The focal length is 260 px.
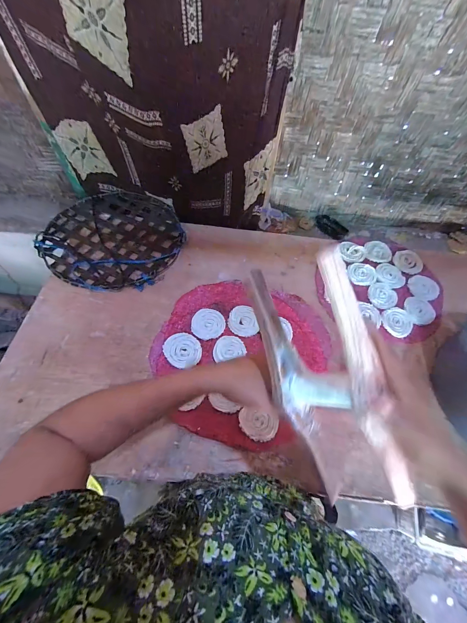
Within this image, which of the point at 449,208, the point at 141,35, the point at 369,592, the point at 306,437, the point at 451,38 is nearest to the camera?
the point at 369,592

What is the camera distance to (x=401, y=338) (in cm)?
63.7

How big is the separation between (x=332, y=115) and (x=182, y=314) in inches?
25.35

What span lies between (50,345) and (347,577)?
611 millimetres

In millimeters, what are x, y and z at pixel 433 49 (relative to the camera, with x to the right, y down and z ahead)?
(425, -556, 554)

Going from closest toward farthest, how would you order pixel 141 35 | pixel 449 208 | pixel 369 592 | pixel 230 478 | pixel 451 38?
pixel 369 592
pixel 230 478
pixel 141 35
pixel 451 38
pixel 449 208

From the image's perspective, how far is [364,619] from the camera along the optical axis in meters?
0.199

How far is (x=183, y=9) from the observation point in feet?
1.455

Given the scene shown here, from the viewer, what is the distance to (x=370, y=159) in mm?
773

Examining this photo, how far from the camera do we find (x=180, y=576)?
19.4 cm

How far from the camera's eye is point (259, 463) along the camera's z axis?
0.485 meters

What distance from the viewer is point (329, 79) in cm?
61.6

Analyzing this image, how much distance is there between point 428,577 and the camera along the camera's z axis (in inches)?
43.75

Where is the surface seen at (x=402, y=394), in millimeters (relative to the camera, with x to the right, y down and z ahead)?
(371, 181, 573)

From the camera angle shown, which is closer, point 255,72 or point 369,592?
point 369,592

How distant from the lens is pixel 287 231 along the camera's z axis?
0.916 metres

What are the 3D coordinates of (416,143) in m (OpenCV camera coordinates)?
(0.502, -0.461, 0.715)

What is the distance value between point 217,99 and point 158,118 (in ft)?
0.475

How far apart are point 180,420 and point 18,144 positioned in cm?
102.2

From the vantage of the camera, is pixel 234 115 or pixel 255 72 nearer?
pixel 255 72

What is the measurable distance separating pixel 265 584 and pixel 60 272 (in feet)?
2.352

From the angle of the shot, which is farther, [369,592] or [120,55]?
[120,55]

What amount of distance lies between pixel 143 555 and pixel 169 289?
53.9 centimetres
